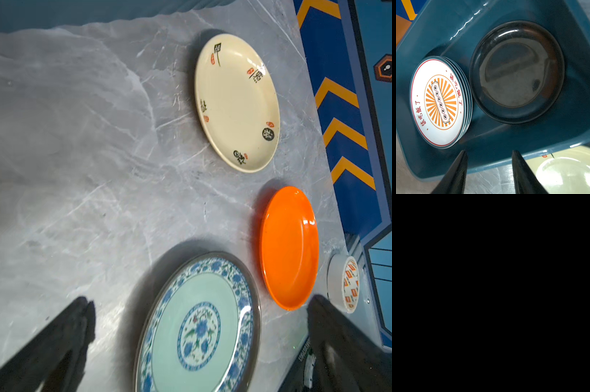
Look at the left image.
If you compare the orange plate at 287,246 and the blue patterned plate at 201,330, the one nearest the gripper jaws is the blue patterned plate.
